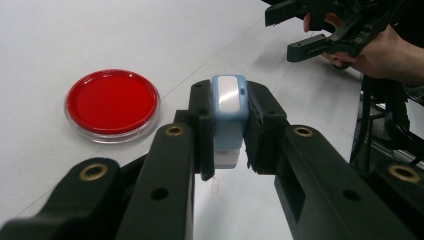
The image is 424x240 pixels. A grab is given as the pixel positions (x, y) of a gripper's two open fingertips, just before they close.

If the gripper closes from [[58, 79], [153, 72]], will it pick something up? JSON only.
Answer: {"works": false, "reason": "slips"}

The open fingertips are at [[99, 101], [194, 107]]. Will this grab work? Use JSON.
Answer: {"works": false, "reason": "finger_hits_object"}

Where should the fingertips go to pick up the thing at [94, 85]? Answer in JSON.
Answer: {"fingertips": [[60, 114], [164, 102]]}

